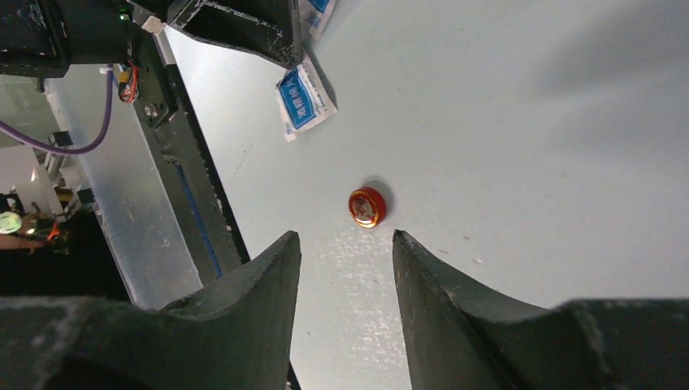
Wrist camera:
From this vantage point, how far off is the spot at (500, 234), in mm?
175
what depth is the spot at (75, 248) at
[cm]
78.3
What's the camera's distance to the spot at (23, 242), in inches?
29.6
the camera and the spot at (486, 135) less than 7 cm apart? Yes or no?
no
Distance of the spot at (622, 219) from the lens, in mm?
139
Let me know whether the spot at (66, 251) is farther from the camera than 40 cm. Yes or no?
yes
